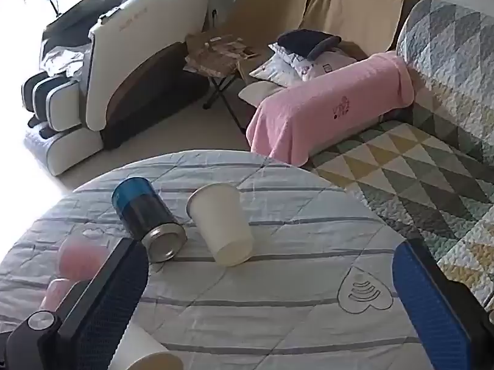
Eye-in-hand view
(1) Width of the white paper cup at (215, 212) greater than 10 cm?
Solution: No.
(2) Please determine how far apart the blue-black can at (141, 209) and the pink blanket at (331, 107) are. Measure in cm. No need to be exact.
Solution: Around 79 cm.
(3) Give me the longest visible dimension of the white paper cup at (215, 212). Measure in cm. No need to be exact.
Solution: Around 11 cm.
(4) Compare the depth of the pink blanket at (331, 107) and the blue-black can at (141, 209); which is closer to the camera?
Solution: The blue-black can.
